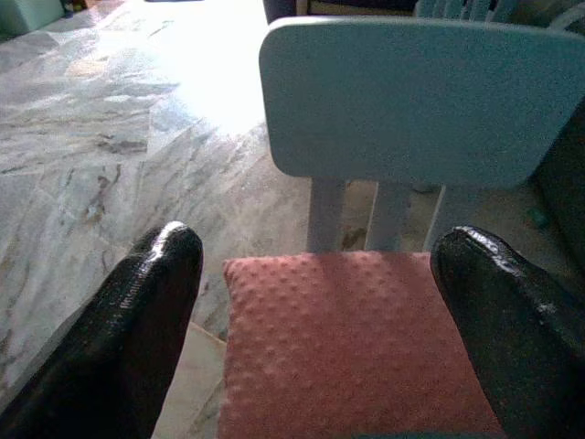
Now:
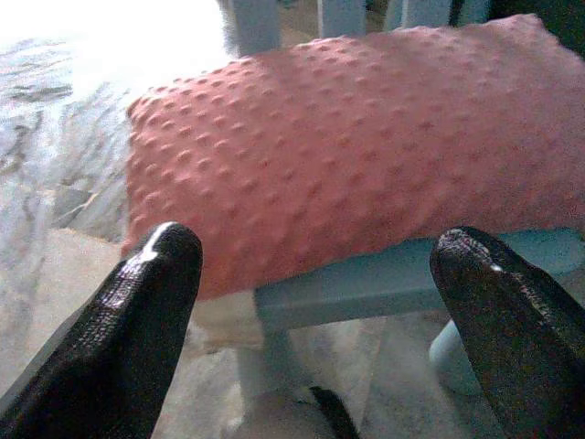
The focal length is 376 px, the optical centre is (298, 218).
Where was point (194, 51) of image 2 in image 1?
[253, 126]
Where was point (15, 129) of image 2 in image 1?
[97, 179]
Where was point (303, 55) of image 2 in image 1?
[352, 272]
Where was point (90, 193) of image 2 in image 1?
hidden
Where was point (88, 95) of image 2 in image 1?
[160, 154]
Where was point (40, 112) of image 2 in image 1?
[119, 166]
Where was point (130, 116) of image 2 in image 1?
[229, 287]
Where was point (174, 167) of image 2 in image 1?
[263, 358]
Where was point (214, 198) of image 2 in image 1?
[287, 391]
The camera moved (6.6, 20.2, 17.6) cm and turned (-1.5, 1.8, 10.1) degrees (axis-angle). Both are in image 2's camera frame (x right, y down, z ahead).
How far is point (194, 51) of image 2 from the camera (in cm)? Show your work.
Match in image 1: (253, 126)
Lens distortion: small
Without the rotation = (253, 126) rotated by (1.5, -1.8, -10.1) degrees = (224, 126)
Parallax in y = 126 − 51 = 75 px
Pixels from centre = 126 − 218 = -92 px
Depth = (focal length × move down − pixels from centre × move ahead) ÷ parallax = (376 × 20.2 − (-92) × 17.6) ÷ 75 = (7595.2 − (-1619.2)) ÷ 75 = 9214.4 ÷ 75 = 122.9 cm
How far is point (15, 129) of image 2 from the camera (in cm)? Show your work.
Match in image 1: (97, 179)
Lens distortion: small
Without the rotation = (97, 179) rotated by (1.5, -1.8, -10.1) degrees = (77, 206)
Parallax in y = 206 − 129 = 77 px
Pixels from centre = 206 − 218 = -12 px
Depth = (focal length × move down − pixels from centre × move ahead) ÷ parallax = (376 × 20.2 − (-12) × 17.6) ÷ 77 = (7595.2 − (-211.2)) ÷ 77 = 7806.4 ÷ 77 = 101.4 cm
